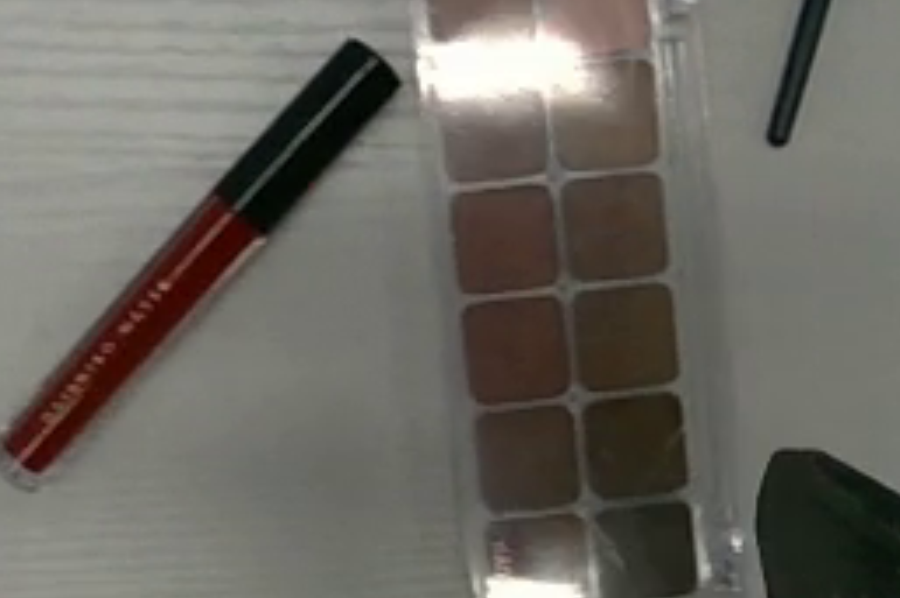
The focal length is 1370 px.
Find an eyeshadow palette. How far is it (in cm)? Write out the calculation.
Position in the image: (555, 47)
Edges: (446, 289), (712, 268)
Size in pixels = √((712 − 446)² + (289 − 268)²) = 267 px
True size ≈ 5.1 cm
Distance = focal length × true size / size in pixels = 1370 × 5.1 / 267 = 26.2 cm
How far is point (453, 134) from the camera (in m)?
0.257
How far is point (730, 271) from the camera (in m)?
0.261
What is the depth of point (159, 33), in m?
0.255
